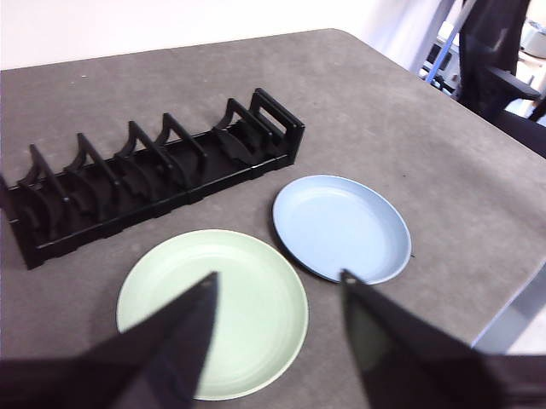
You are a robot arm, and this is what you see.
[request] Does the end effector need a leftward or rightward shift to align with the green plate at (246, 310)?
a: left b: right
[reply] a
[request] Hand frame: the green plate at (246, 310)'s up/down offset from the tool axis?
a: down: 7.7 in b: up: 7.7 in
[reply] a
[request] What's the z-distance of the green plate at (246, 310) from the camera?
a: 33.1 in b: 17.4 in
[reply] b
